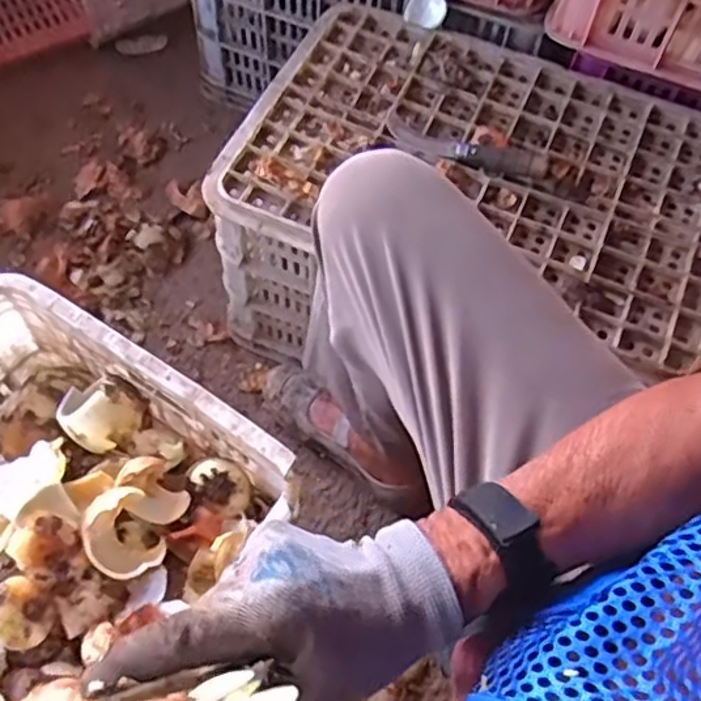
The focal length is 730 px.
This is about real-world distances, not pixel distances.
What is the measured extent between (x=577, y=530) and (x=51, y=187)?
37.81 inches

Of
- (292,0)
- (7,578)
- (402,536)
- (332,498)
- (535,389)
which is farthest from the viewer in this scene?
(292,0)

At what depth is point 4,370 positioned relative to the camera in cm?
73.5

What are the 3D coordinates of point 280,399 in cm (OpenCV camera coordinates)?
(-8.4, 5.9, 88.6)

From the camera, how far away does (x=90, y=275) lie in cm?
98.2

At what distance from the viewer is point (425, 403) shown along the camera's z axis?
18.91 inches

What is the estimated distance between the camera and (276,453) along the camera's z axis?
1.941 ft

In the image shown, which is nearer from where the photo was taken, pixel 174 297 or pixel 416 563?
pixel 416 563

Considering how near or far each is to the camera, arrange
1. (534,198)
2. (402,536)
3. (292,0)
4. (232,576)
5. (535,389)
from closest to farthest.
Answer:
1. (232,576)
2. (402,536)
3. (535,389)
4. (534,198)
5. (292,0)

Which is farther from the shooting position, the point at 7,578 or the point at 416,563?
the point at 7,578

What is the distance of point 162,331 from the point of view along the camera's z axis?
0.97 meters

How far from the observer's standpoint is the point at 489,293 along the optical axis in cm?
46.9

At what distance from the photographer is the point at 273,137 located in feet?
2.57

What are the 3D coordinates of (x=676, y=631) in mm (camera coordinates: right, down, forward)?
(124, 107, 280)

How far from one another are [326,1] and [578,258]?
0.50m

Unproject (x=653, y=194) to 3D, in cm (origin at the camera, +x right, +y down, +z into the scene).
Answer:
(31.3, -16.2, 76.0)

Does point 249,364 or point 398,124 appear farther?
point 249,364

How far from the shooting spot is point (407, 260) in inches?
18.99

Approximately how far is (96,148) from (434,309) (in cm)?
82.6

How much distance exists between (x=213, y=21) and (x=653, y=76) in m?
0.61

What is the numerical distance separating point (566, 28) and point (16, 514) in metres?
0.73

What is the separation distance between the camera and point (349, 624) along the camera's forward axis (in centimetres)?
30.6

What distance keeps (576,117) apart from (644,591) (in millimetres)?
632
